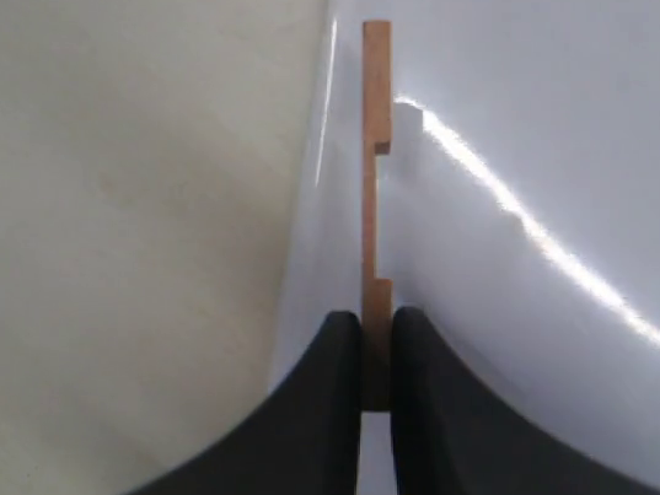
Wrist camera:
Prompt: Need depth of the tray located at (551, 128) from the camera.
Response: 6.3 in

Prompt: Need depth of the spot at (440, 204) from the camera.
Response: 6.5 in

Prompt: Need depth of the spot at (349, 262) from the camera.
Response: 6.6 in

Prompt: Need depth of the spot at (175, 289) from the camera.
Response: 7.0 in

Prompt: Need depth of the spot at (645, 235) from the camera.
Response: 6.1 in

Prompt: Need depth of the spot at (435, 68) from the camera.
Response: 6.5 in

